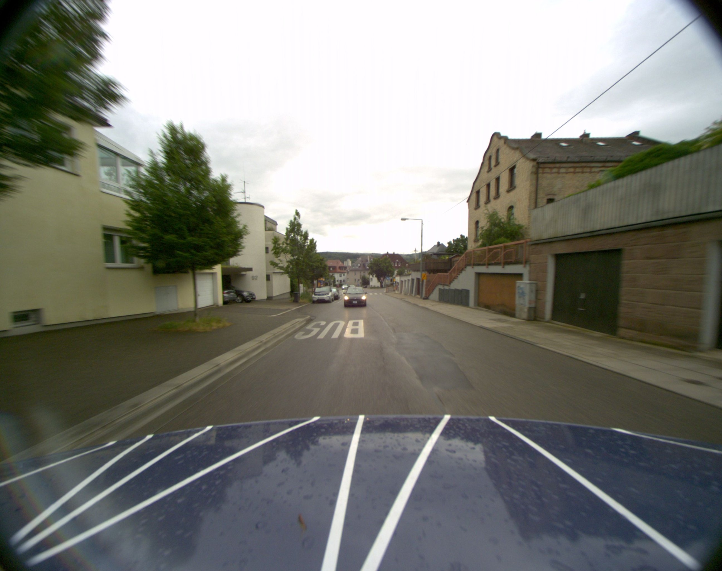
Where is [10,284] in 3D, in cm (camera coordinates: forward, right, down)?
(668, -927, -9)

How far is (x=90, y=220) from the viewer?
8.62m

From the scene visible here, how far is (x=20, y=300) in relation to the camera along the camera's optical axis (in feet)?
22.5

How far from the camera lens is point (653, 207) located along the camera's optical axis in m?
5.82

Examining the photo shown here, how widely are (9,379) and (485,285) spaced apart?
647 inches

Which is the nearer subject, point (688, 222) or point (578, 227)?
point (688, 222)

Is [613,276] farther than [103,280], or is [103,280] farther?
[103,280]

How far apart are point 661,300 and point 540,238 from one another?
4453mm

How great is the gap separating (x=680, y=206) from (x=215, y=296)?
65.4 feet

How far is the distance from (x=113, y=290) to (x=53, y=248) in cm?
224

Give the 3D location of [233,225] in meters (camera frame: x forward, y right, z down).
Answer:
(8.89, -4.51, -2.20)

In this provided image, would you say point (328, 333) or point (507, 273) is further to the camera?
point (507, 273)

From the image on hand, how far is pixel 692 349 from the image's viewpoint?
5.08 metres

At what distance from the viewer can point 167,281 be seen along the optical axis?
477 inches

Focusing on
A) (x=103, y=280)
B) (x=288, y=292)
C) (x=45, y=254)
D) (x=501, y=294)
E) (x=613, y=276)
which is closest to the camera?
(x=613, y=276)

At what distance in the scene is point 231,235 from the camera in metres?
9.18

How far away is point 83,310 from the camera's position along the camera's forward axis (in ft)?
27.6

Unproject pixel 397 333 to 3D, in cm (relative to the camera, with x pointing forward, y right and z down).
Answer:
(888, 124, 157)

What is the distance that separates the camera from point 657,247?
5687mm

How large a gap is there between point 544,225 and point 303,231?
62.7 feet

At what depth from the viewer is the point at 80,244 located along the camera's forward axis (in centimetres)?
832

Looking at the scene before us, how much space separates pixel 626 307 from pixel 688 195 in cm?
264

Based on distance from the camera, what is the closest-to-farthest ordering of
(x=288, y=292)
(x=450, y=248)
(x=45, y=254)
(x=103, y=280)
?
1. (x=45, y=254)
2. (x=103, y=280)
3. (x=288, y=292)
4. (x=450, y=248)
